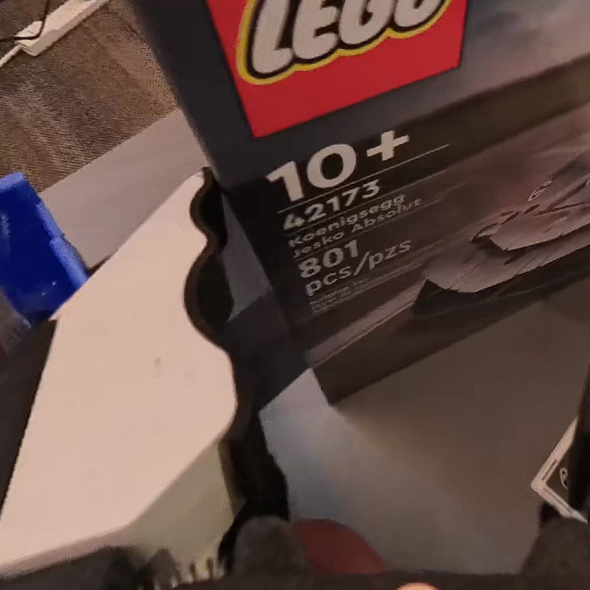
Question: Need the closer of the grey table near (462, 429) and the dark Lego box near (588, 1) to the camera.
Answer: The dark Lego box

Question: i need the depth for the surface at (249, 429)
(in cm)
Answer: 7.8 cm

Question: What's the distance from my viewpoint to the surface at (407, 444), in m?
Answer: 0.280 m

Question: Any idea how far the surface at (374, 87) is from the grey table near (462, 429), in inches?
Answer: 8.6 in

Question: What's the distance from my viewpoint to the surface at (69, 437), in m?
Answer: 0.079 m

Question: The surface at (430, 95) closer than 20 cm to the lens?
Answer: Yep

